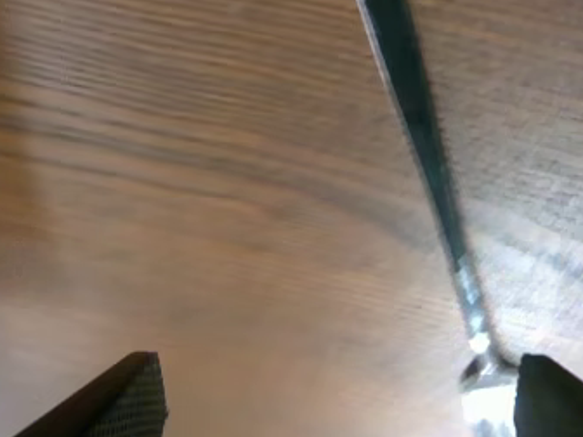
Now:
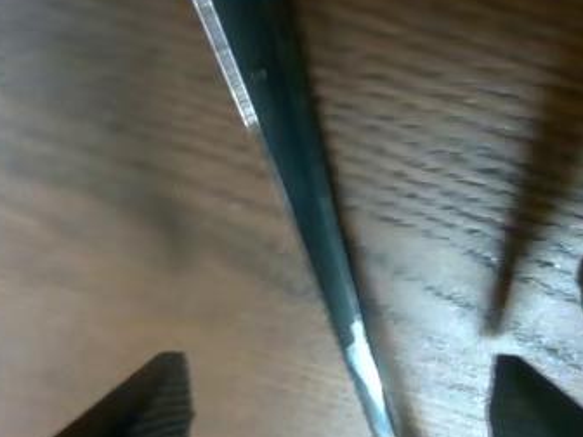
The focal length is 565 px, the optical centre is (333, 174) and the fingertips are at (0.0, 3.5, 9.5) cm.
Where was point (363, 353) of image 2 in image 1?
[464, 278]
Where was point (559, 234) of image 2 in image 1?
[577, 201]
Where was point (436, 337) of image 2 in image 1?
[505, 271]
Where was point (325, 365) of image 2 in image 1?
[433, 296]
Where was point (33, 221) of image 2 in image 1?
[255, 208]
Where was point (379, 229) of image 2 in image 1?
[471, 203]
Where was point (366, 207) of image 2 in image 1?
[465, 190]
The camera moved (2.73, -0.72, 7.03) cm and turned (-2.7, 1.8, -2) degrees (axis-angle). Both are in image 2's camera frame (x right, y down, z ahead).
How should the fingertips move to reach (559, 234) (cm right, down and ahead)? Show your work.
In image 1: (577, 201)
Lens distortion: small
Without the rotation = (577, 201) rotated by (2.7, -1.8, 2) degrees = (555, 182)
Disparity in y = 182 − 234 = -52 px
Pixels from centre = 182 − 174 = 8 px
Depth = (focal length × move down − pixels from centre × move ahead) ÷ disparity = (565 × (-0.72) − 8 × 7.03) ÷ (-52) = (-406.8 − 56.24) ÷ (-52) = -463.04 ÷ (-52) = 8.9 cm
Right of the camera = (x − centre x) × depth ÷ focal length = (559 − 333) × 8.9 ÷ 565 = 3.6 cm
Down from the camera = (y − centre y) × depth ÷ focal length = (234 − 174) × 8.9 ÷ 565 = 0.9 cm
From the fingertips = (right, down, depth) − fingertips = (3.6, 0.9, 8.9) − (0.0, 3.5, 9.5) = (3.6, -2.6, -0.6) cm
If I closed now, would that point be between the fingertips? no
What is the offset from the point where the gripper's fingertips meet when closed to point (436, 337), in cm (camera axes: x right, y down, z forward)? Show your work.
In image 1: (505, 271)
Lens distortion: small
Without the rotation = (505, 271) rotated by (2.7, -1.8, 2) degrees = (482, 249)
Disparity in y = 249 − 337 = -88 px
Pixels from centre = 249 − 174 = 75 px
Depth = (focal length × move down − pixels from centre × move ahead) ÷ disparity = (565 × (-0.72) − 75 × 7.03) ÷ (-88) = (-406.8 − 527.25) ÷ (-88) = -934.05 ÷ (-88) = 10.6 cm
Right of the camera = (x − centre x) × depth ÷ focal length = (436 − 333) × 10.6 ÷ 565 = 1.9 cm
Down from the camera = (y − centre y) × depth ÷ focal length = (337 − 174) × 10.6 ÷ 565 = 3.1 cm
From the fingertips = (right, down, depth) − fingertips = (1.9, 3.1, 10.6) − (0.0, 3.5, 9.5) = (1.9, -0.4, 1.1) cm
If I closed now, would that point be between the fingertips? maybe
